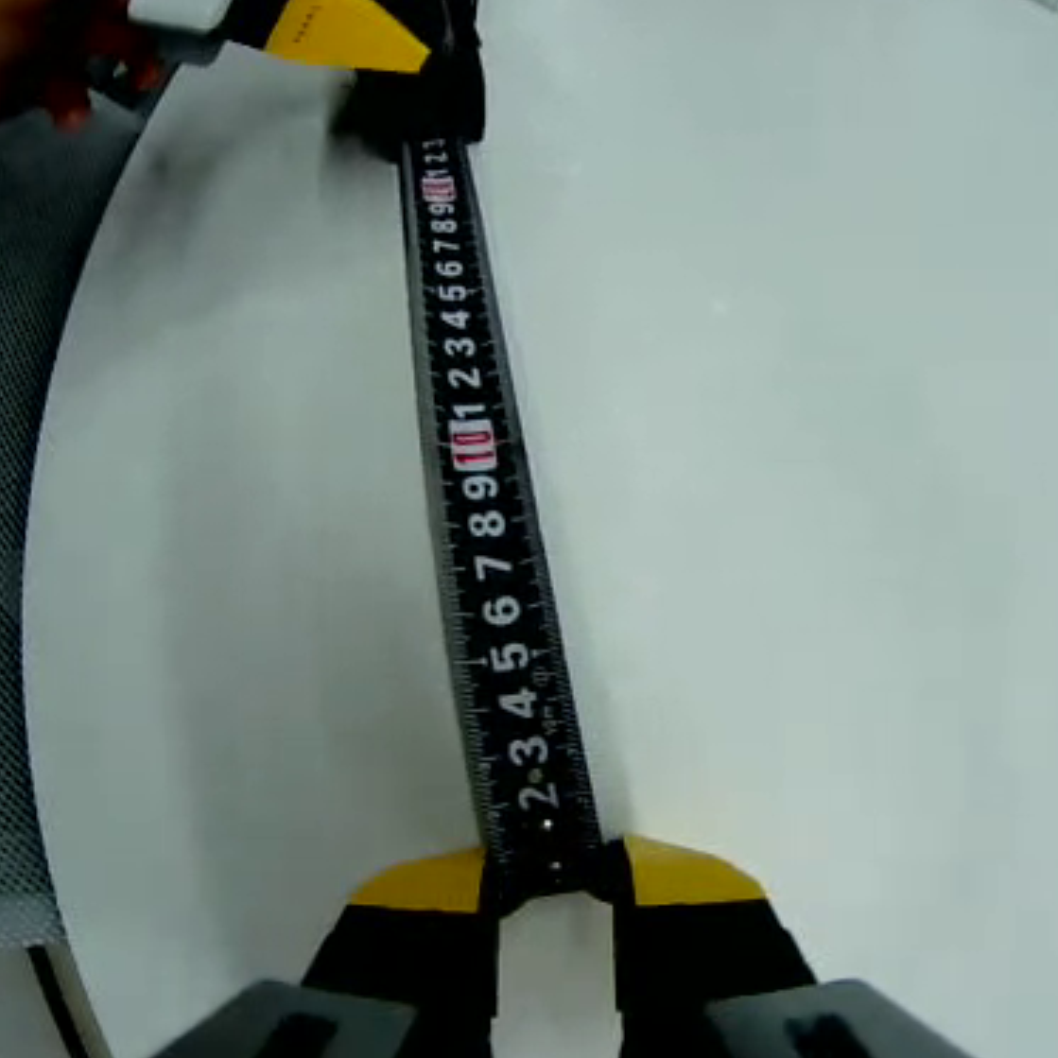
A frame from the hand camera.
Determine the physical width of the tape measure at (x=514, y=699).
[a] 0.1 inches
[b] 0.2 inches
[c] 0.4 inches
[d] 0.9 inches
[d] 0.9 inches
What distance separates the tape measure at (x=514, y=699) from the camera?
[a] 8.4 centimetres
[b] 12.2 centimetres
[b] 12.2 centimetres
